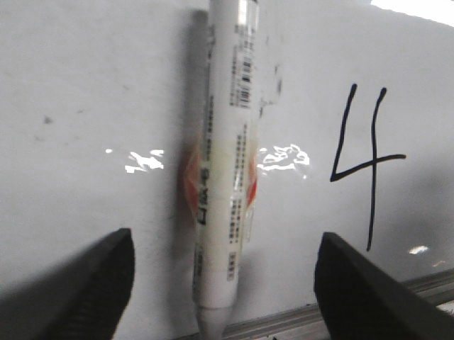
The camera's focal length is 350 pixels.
The left/right displacement of the whiteboard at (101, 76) relative to the tool tip is 4 cm left.
Along the gripper's own axes, the white marker is offset from the fingertips by 0 cm right, 4 cm up and 1 cm forward.
The approach-axis offset between the TCP and the whiteboard is 2 cm.
